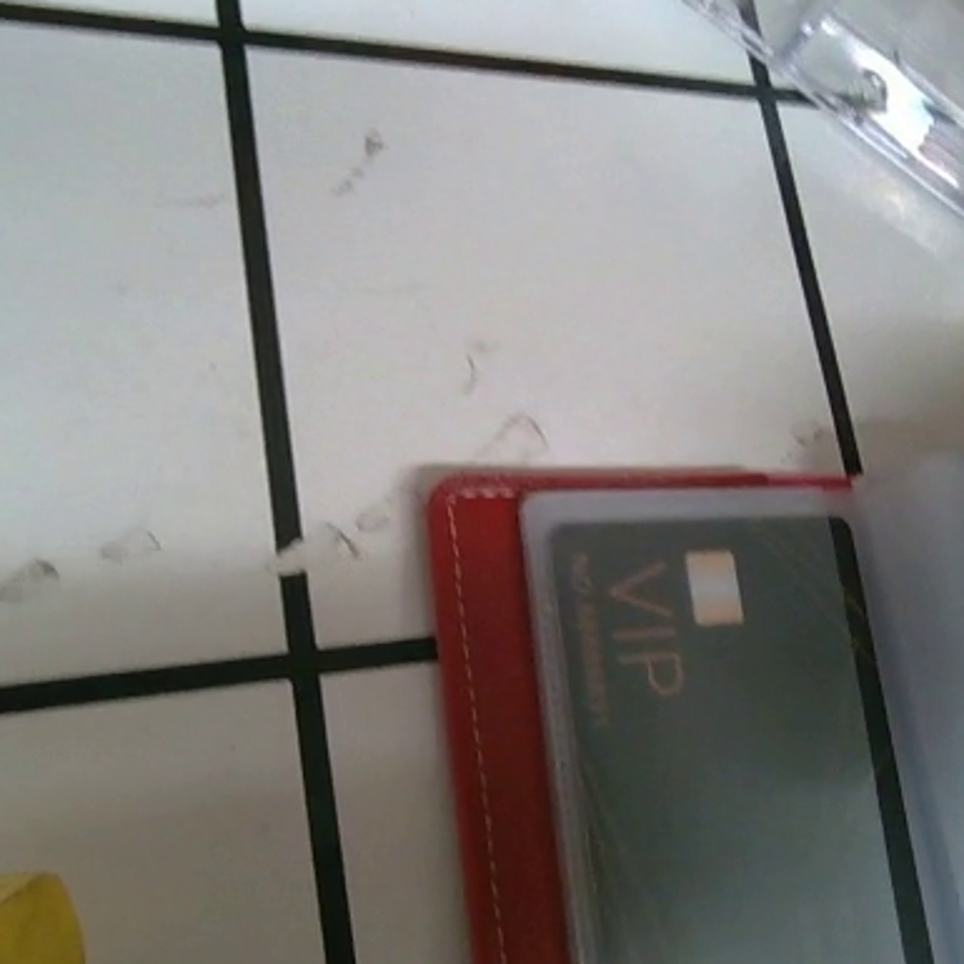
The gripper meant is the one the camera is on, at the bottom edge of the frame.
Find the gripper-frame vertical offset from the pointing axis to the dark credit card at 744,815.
down by 2.4 centimeters
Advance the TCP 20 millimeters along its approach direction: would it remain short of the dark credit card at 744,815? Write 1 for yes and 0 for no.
1
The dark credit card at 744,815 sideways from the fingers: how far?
right by 2.6 centimeters
